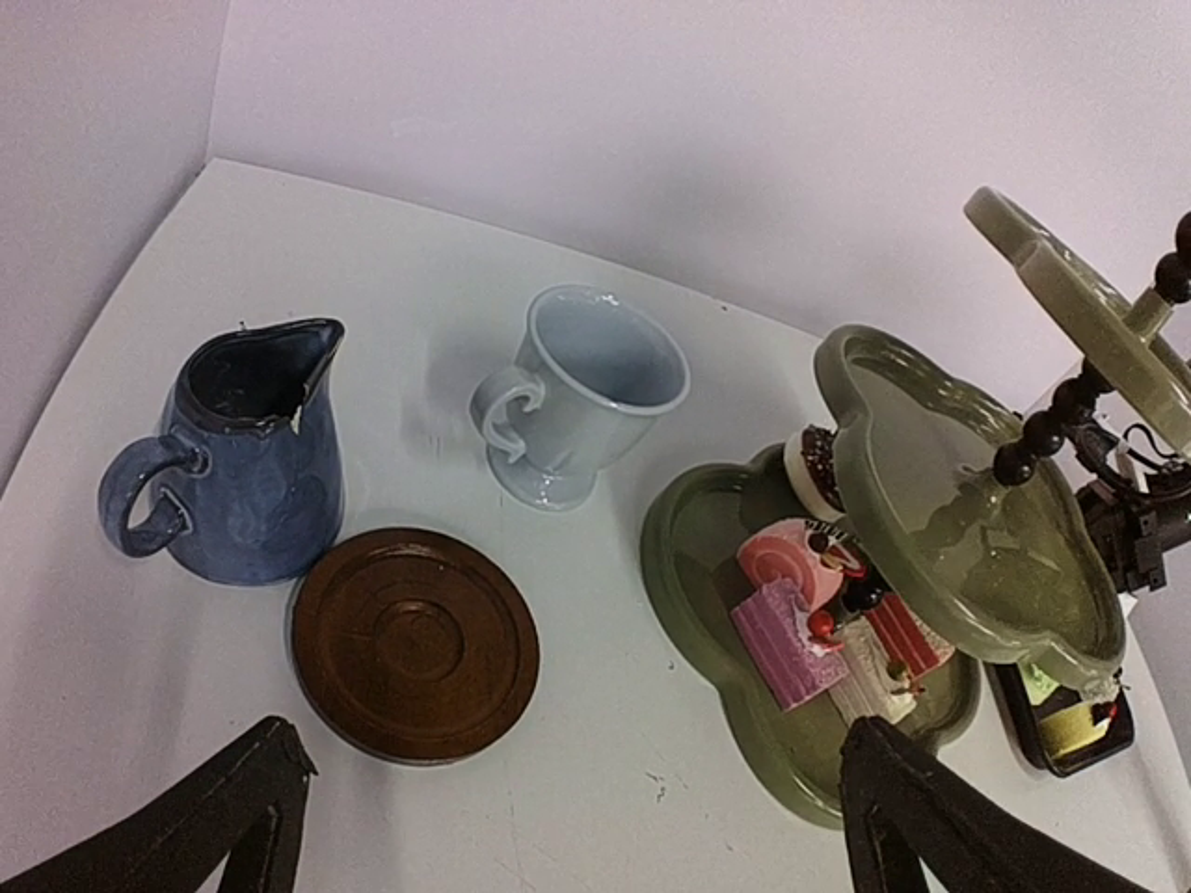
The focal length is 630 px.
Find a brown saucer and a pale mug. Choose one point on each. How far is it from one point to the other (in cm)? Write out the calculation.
Brown saucer: pixel (412, 631), depth ≈ 26.0 cm
Pale mug: pixel (544, 395), depth ≈ 28.4 cm
Gap in the image plane ≈ 11.8 cm
Depth gap = 28.4 − 26.0 = 2.4 cm
Total distance = √(gap in the image plane² + depth gap²) = √(11.8² + 2.4²) = 12.0 cm
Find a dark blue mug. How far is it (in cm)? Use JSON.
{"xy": [242, 469], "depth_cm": 20.9}
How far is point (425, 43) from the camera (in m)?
0.405
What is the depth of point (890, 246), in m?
0.573
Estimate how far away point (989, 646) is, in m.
0.204
